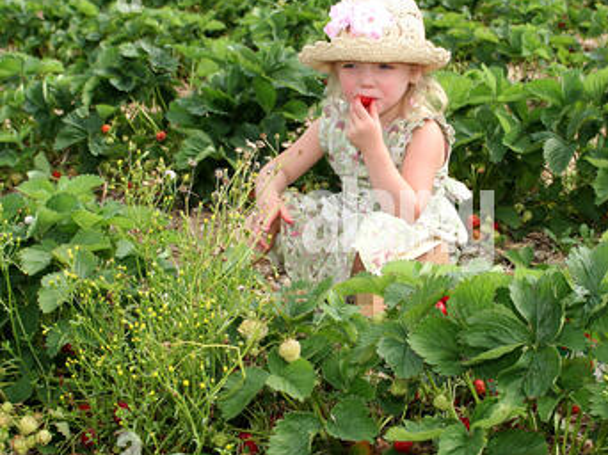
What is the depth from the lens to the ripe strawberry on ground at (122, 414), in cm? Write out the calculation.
Edges: (120, 399), (120, 424)
Real size parallel to the image plane ~ 6.8 cm
Size in pixels = 424 - 399 = 25 px
Focal length ~ 800 px
Depth = focal length * real size / size in pixels = 800 * 6.8 / 25 = 217.6 cm
